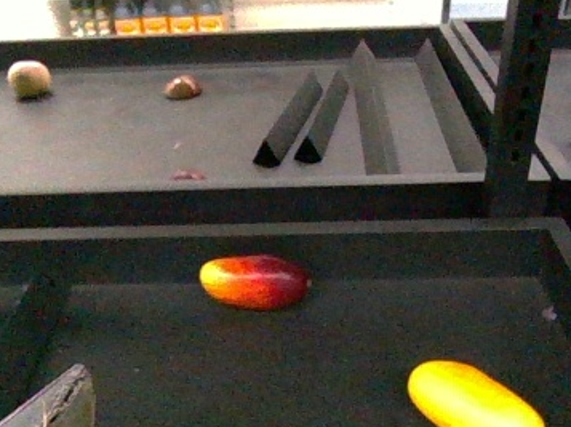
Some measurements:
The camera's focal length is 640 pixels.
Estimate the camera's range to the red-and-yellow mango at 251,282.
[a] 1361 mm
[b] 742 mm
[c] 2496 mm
b

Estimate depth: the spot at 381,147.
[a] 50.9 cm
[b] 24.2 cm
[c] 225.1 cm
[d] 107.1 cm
d

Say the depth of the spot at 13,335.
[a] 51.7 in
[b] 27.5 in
b

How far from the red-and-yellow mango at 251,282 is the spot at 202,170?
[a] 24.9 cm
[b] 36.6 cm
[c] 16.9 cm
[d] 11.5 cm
b

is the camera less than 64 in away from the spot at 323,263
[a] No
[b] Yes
b

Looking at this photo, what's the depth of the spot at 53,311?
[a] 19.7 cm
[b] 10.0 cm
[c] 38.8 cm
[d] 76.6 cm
d

